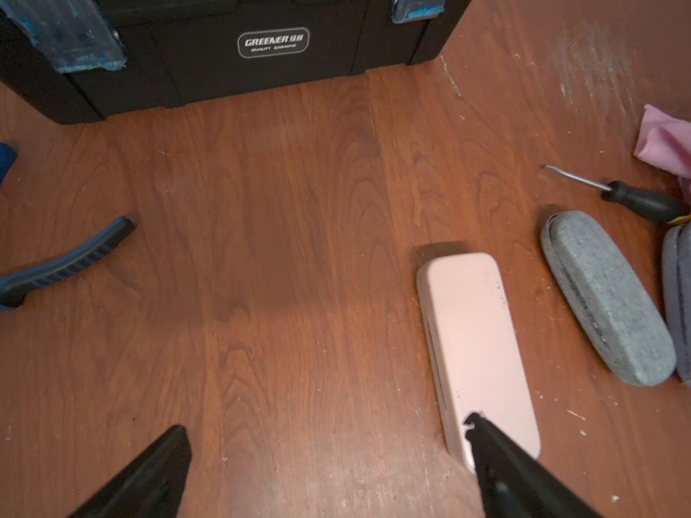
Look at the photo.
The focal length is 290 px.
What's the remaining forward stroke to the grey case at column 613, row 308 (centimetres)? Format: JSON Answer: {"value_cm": 14.8}
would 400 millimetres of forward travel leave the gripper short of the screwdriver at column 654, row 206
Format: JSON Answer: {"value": false}
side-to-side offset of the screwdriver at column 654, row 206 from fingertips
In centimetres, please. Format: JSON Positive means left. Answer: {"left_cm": -34.1}
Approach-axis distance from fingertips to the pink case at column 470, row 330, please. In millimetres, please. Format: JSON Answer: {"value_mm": 132}
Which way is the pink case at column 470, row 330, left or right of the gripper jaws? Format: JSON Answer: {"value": "right"}
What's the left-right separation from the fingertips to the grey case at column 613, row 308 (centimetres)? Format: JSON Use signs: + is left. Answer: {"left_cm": -24.7}
